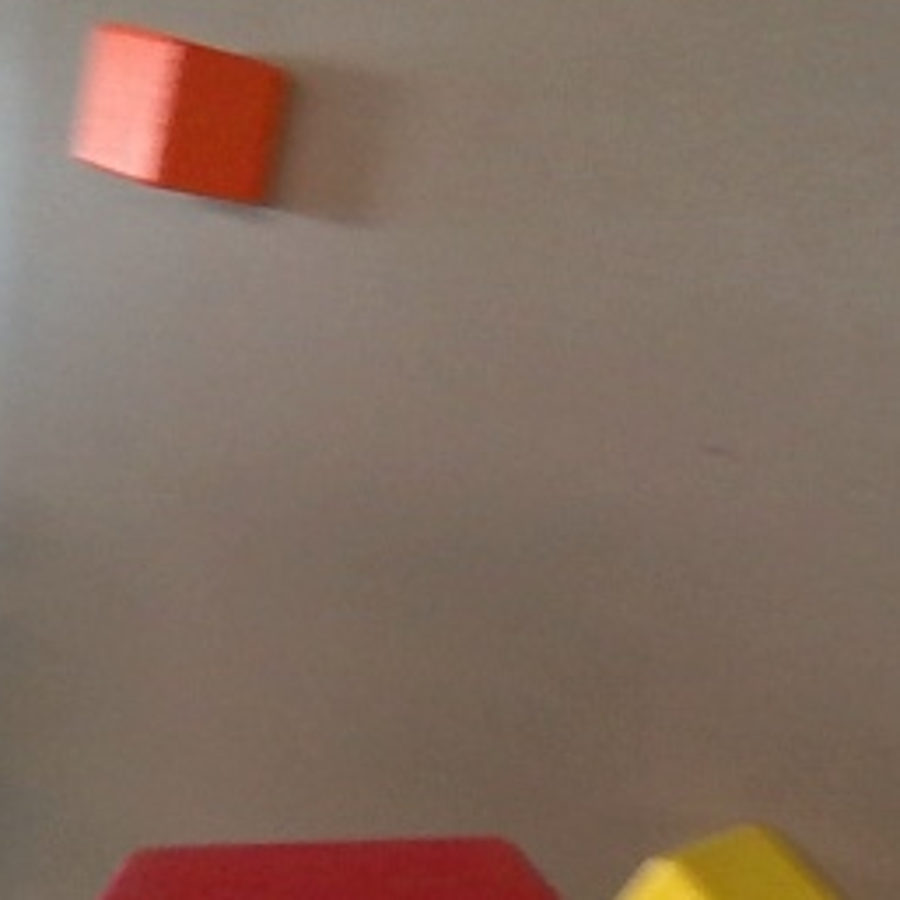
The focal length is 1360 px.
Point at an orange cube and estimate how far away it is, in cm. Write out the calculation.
Pixel: (176, 113)
Edge pixels: (82, 94), (274, 132)
Span in pixels = √((274 - 82)² + (132 - 94)²) = 196 px
Real span ≈ 6.9 cm
Distance from the camera = focal length × real span / span in pixels = 1360 × 6.9 / 196 = 47.9 cm
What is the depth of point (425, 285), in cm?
44.8
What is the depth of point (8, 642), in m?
0.653
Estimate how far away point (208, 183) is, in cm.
48.2
